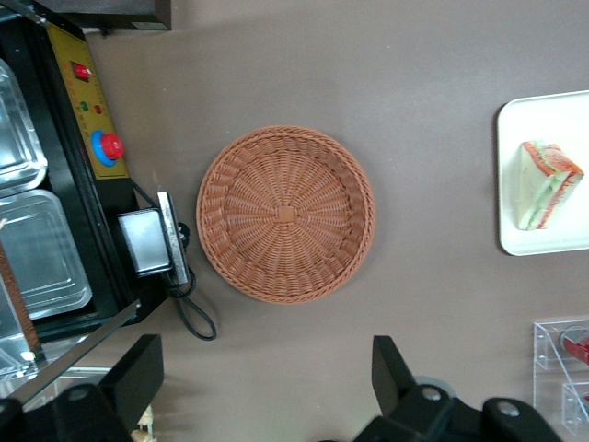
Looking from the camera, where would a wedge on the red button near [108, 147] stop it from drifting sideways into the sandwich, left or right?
Right.
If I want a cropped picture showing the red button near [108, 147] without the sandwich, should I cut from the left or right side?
Right.
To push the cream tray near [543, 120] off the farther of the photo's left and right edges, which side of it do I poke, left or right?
Right.
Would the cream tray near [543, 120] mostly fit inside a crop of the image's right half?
Yes.
